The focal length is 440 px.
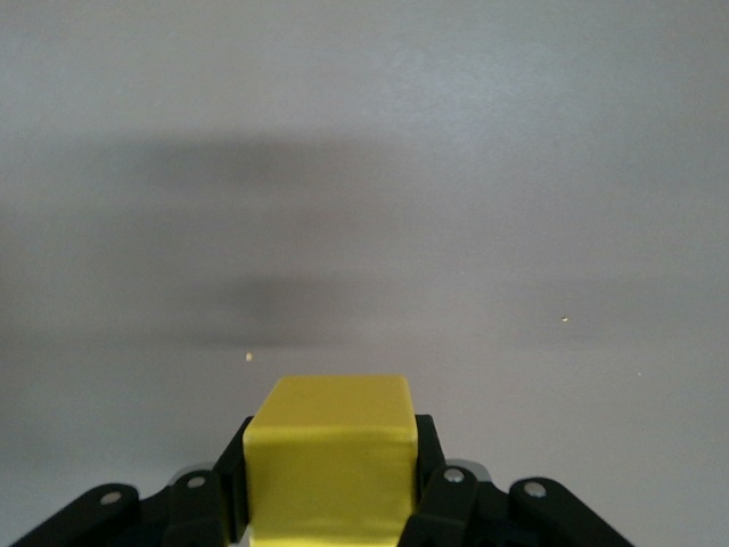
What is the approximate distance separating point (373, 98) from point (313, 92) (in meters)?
0.038

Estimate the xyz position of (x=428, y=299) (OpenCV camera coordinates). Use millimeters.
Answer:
(46, 18, 328)

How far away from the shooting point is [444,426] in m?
0.365

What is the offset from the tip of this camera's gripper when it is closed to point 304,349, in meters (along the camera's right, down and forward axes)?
(-0.038, -0.002, 0.179)

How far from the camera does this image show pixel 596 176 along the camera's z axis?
298 mm

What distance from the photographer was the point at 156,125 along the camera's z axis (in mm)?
291

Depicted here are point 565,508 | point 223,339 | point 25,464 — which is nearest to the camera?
point 565,508

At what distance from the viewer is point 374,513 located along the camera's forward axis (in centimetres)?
12.3

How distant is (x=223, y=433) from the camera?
36.9 centimetres

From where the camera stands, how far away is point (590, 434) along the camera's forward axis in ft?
1.202

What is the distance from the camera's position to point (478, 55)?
0.903 feet

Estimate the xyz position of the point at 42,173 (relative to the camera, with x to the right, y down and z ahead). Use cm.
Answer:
(-22.4, -7.0, 30.1)

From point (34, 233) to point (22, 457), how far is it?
8.18 inches

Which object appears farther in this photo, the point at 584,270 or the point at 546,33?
the point at 584,270

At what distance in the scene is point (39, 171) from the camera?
0.301 m

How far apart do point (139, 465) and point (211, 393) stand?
10.3 cm

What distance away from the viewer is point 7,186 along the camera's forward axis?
0.304m

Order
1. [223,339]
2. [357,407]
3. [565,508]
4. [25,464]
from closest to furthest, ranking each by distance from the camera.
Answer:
[565,508] → [357,407] → [223,339] → [25,464]

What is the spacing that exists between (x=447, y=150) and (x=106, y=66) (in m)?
0.226

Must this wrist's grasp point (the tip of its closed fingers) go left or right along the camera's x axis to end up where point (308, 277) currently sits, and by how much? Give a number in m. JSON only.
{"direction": "left", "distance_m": 0.033}

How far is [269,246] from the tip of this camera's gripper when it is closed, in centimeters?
18.3

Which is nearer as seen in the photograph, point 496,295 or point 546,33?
point 546,33

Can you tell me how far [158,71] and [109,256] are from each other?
5.34 inches

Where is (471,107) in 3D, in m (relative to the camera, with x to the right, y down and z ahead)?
(0.067, -0.109, 0.285)

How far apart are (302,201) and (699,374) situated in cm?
33.8

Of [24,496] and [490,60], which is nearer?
[490,60]

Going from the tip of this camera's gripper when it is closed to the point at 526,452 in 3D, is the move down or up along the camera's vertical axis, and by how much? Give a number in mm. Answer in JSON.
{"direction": "down", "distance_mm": 92}
